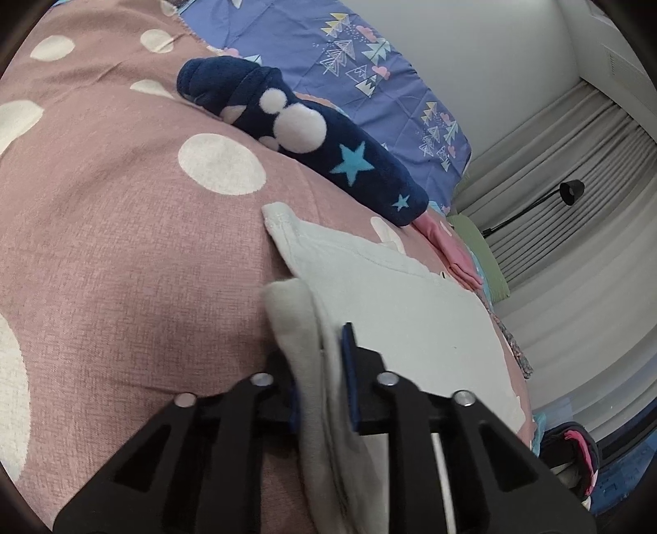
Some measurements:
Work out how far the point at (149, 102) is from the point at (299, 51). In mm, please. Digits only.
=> 728
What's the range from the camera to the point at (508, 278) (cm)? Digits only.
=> 114.0
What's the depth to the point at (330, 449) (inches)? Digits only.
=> 3.0
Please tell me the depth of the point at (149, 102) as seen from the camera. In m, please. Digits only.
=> 0.147
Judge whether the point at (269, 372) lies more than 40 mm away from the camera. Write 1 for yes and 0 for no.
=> 1
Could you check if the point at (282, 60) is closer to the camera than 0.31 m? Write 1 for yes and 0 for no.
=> 0
